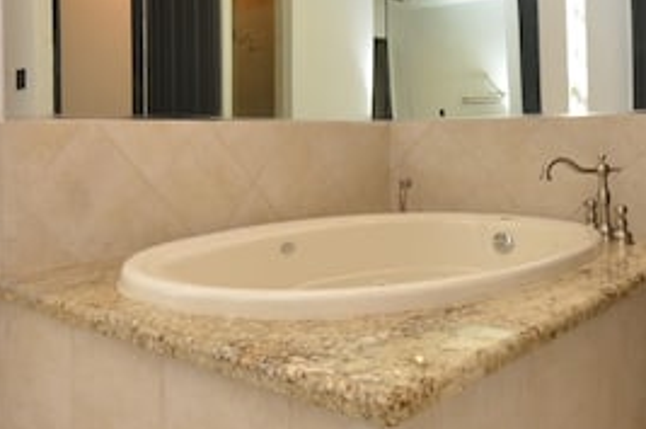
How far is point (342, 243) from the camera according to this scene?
8.28 ft

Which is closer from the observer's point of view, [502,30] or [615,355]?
[615,355]

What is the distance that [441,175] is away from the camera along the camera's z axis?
9.89 feet

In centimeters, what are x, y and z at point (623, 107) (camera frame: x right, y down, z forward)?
(104, -39, 259)

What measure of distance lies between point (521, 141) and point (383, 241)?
2.19ft

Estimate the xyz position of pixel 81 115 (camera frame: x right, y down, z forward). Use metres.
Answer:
(-0.71, -0.29, 1.93)

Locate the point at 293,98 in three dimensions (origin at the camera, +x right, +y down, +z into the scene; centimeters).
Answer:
(-13, -47, 276)

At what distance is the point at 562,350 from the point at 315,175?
1364 mm

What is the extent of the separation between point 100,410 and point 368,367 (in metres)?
0.69

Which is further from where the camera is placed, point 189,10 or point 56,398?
point 189,10

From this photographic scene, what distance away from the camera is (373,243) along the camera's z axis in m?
2.63

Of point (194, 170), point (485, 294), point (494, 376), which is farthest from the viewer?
point (194, 170)

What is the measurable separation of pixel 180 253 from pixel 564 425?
0.99 m

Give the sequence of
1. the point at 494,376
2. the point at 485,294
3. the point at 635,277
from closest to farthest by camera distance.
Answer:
the point at 494,376 < the point at 485,294 < the point at 635,277

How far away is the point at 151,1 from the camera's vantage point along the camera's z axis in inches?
85.5

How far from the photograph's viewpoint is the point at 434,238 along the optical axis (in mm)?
2722

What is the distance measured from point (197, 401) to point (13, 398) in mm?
753

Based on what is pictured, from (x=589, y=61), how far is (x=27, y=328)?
7.04 ft

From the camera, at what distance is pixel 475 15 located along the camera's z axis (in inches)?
116

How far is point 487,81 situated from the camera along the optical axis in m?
2.91

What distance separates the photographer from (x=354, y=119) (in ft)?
9.85

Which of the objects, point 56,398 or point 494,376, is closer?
point 494,376

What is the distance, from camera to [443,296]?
148 centimetres
